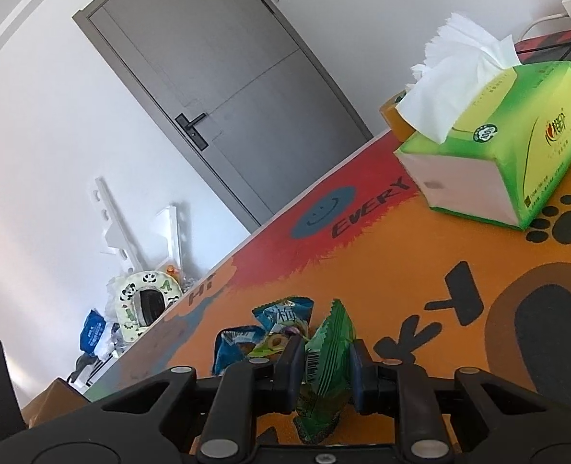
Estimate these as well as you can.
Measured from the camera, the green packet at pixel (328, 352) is 123 millimeters away.
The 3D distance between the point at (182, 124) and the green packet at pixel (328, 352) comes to 1776 millimeters.
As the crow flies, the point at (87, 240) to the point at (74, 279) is 261 millimeters.
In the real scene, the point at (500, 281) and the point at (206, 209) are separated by 1762 millimeters, point to point.
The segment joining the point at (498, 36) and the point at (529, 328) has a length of 732 millimeters.
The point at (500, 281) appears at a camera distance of 160 millimeters.
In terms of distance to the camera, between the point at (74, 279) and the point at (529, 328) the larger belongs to the point at (74, 279).
